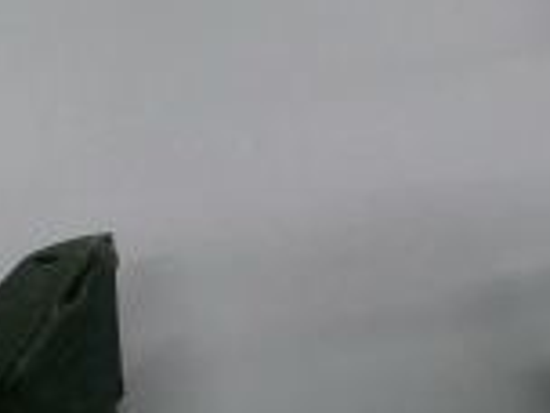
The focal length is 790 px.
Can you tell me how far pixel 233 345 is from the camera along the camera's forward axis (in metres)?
0.11

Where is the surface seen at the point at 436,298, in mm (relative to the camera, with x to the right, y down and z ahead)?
(24, 14, 116)

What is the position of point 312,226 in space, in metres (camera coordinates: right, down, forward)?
(0.006, 0.003, 0.123)

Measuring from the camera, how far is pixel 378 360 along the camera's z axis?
0.364 ft

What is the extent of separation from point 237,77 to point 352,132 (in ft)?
0.08

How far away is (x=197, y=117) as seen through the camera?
0.14 m

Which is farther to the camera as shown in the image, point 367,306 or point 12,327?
point 367,306

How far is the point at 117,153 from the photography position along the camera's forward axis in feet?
0.43

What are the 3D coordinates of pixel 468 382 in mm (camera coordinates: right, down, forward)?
(27, 25, 109)

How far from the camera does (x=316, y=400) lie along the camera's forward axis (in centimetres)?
10.8

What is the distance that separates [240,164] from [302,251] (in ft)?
0.06

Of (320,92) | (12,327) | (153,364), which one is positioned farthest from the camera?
(320,92)

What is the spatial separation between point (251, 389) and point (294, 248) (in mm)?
23

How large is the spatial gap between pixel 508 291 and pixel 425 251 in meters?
0.01

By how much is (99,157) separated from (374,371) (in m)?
0.06

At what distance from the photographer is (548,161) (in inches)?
5.06

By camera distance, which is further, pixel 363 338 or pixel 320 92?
pixel 320 92

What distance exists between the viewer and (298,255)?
121 mm

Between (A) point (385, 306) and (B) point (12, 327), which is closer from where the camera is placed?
(B) point (12, 327)

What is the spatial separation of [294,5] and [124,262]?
60mm

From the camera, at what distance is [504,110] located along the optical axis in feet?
0.44

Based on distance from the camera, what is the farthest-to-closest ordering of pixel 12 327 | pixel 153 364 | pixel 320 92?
pixel 320 92 > pixel 153 364 > pixel 12 327

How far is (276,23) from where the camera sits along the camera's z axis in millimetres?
147
